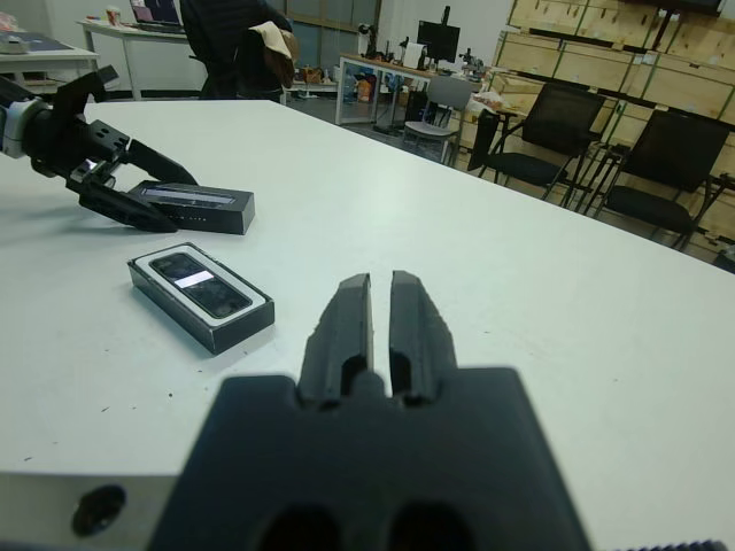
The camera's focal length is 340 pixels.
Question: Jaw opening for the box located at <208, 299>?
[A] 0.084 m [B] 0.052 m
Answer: B

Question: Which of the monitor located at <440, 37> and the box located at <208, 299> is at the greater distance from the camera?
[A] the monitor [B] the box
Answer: A

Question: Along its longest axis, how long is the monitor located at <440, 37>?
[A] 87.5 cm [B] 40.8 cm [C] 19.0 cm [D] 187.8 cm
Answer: B

